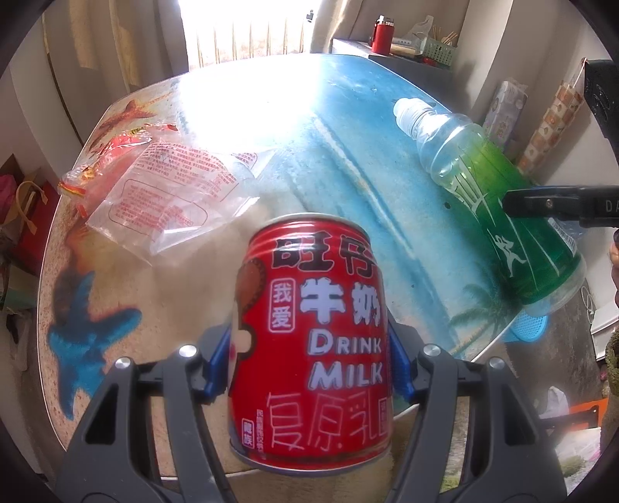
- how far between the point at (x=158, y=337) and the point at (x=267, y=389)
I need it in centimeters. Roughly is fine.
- About 10 cm.
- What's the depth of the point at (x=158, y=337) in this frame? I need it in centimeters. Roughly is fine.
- About 12 cm.
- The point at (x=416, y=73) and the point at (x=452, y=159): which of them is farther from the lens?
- The point at (x=416, y=73).
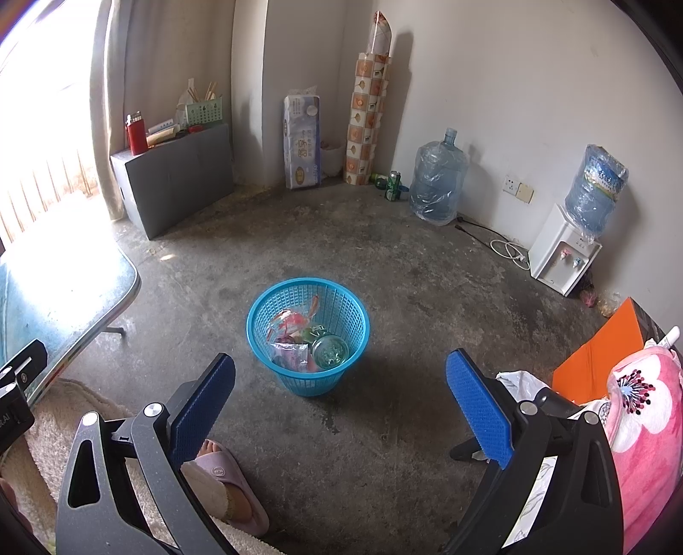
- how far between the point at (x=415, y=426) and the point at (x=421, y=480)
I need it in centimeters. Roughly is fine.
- About 15 cm.
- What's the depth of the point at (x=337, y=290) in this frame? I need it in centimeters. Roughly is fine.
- About 61 cm.
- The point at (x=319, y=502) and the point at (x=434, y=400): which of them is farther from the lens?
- The point at (x=434, y=400).
